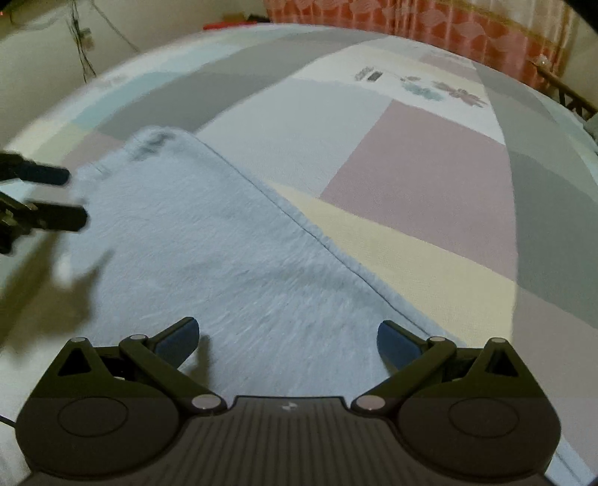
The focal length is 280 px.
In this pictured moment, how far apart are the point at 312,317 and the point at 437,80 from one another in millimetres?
410

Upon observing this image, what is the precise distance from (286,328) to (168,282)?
0.076 meters

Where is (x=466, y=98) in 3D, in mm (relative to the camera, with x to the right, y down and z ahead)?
(247, -226, 290)

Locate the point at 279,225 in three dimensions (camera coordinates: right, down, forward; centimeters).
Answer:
(-0.7, -1.8, 16.2)

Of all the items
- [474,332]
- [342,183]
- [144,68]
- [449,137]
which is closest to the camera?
[474,332]

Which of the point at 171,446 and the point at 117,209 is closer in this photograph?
the point at 171,446

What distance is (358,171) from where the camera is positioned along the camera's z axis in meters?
0.181

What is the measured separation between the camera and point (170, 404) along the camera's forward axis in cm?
5.4

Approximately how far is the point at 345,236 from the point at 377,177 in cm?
5.9

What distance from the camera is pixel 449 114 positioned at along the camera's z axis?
25.7 cm

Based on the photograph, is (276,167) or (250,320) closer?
(250,320)

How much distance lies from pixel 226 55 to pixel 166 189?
13.88 inches

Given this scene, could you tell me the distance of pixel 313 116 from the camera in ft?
0.746

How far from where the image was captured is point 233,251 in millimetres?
161

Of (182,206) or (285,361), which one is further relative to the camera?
(182,206)

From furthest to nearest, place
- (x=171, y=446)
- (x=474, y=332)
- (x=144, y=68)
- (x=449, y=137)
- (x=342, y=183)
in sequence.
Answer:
1. (x=144, y=68)
2. (x=449, y=137)
3. (x=342, y=183)
4. (x=474, y=332)
5. (x=171, y=446)

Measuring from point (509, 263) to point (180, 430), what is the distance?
186 mm

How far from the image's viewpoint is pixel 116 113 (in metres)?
0.278

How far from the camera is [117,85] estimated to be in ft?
1.194

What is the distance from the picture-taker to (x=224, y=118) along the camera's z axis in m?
0.230

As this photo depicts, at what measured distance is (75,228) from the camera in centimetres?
14.4

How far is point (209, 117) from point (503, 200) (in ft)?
0.882

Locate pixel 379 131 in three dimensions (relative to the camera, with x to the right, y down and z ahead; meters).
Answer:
(0.076, -0.109, 0.214)
